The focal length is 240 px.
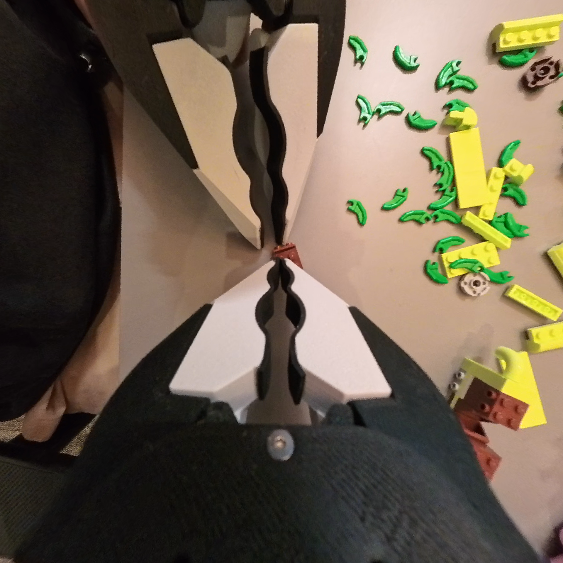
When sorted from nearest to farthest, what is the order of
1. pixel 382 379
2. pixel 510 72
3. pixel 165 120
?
pixel 382 379 < pixel 165 120 < pixel 510 72

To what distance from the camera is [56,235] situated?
155 millimetres

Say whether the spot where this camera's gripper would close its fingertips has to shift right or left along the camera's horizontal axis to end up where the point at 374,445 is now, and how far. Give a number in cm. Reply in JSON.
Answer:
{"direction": "right", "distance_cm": 2.0}

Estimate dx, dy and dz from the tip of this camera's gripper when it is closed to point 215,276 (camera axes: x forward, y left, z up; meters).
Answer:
(0.015, 0.047, -0.011)

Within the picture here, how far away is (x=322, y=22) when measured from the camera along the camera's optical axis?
9.5 cm

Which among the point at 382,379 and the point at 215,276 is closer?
the point at 382,379

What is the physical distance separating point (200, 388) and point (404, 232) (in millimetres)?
152

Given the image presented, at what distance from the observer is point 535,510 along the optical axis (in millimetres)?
157

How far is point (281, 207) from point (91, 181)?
141 mm

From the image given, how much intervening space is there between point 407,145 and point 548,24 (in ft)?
0.316

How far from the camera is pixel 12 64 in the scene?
13.0 centimetres

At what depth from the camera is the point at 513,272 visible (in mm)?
153

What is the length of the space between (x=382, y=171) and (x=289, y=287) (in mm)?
111

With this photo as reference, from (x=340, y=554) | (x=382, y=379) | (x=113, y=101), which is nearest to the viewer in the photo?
(x=340, y=554)

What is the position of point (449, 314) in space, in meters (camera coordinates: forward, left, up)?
(0.157, -0.112, -0.022)

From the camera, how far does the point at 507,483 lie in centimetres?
15.8

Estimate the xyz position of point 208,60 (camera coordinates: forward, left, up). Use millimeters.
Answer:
(87, 27, 82)

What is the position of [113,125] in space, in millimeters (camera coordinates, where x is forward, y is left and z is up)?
(178, 126, 117)

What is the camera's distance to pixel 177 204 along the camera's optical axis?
167 millimetres

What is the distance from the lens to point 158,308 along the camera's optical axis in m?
0.171

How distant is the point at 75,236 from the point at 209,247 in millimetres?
93

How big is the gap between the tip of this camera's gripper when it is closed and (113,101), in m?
0.179

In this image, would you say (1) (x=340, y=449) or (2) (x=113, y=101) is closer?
(1) (x=340, y=449)

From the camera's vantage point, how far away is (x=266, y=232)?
0.164 metres

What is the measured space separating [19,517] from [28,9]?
0.381 metres

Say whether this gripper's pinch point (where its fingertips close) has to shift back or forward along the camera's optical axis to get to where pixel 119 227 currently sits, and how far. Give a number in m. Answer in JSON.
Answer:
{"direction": "forward", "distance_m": 0.033}

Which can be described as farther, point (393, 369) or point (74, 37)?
point (74, 37)
